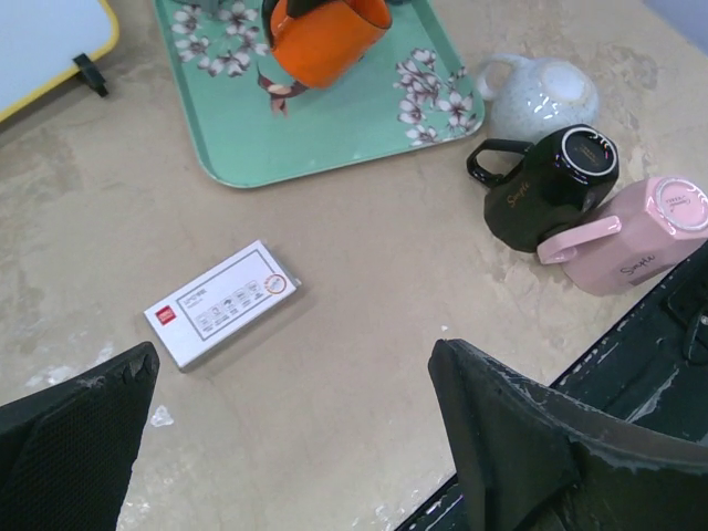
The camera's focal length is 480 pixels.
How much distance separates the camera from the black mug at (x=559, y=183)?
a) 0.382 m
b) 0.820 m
a
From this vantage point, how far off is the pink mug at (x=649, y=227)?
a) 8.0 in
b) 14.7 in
b
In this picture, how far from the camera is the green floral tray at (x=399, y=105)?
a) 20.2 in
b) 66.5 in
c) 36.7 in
a
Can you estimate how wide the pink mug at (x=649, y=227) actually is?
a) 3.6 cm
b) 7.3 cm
b
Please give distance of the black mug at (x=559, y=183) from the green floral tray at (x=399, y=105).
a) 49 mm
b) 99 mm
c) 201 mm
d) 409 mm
c
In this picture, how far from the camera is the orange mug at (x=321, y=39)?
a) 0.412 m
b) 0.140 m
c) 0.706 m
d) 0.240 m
a
